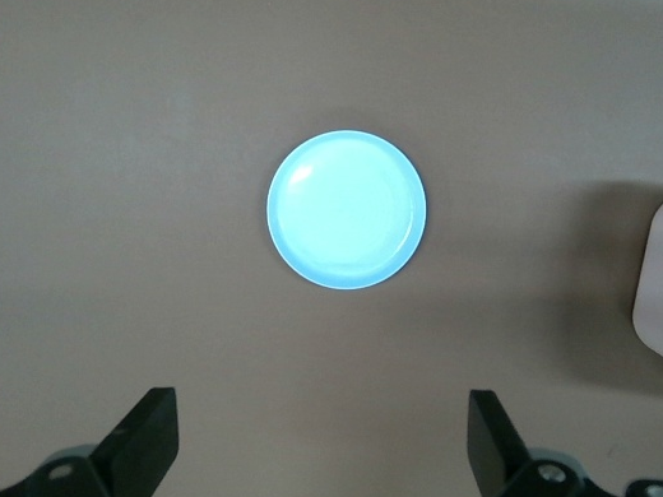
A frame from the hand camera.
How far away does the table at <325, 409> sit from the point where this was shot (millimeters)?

624 mm

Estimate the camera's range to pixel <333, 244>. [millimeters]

594 mm

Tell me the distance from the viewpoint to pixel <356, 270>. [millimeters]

597 mm

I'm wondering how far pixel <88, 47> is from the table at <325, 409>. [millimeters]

522 mm

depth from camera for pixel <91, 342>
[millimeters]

625 mm

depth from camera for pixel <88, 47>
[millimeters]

585 mm

